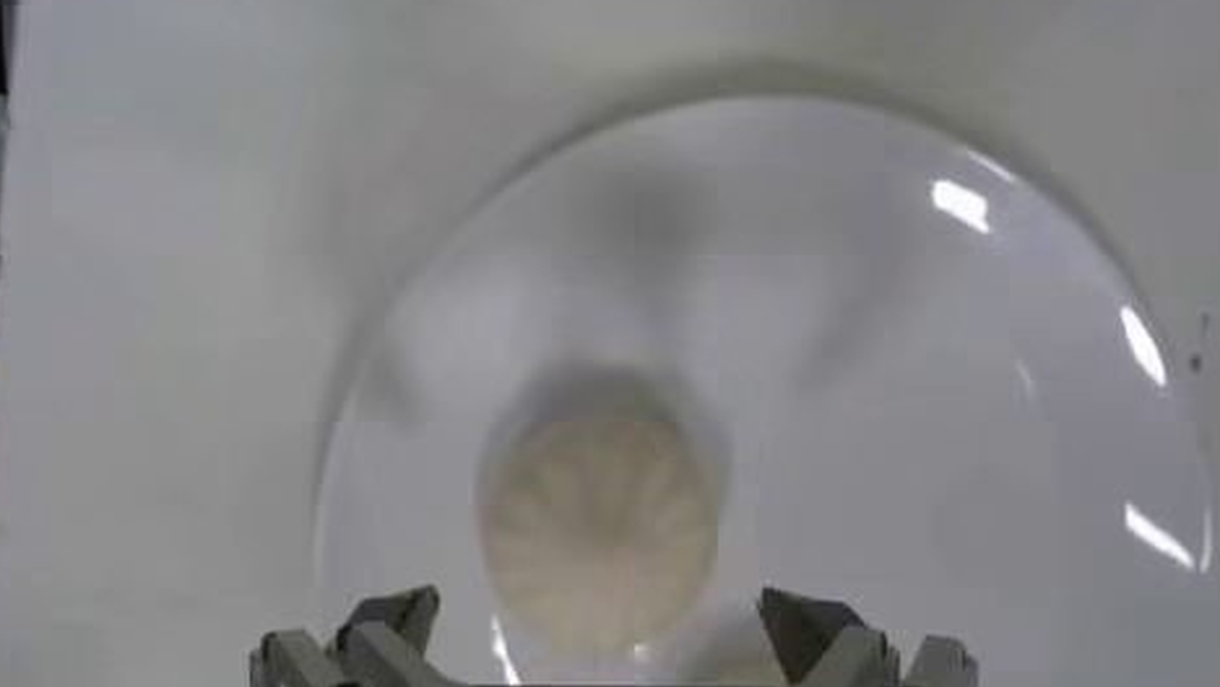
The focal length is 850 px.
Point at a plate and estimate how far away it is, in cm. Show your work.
Pixel: (773, 256)
Edge pixels: (401, 291), (1215, 597)
Size in the image = √((1215 - 401)² + (597 - 291)²) = 870 px
Real size ≈ 31.7 cm
Distance from the camera = focal length × real size / size in the image = 850 × 31.7 / 870 = 31.0 cm
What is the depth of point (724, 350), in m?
0.29
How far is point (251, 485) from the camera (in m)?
0.29
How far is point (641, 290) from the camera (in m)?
0.29
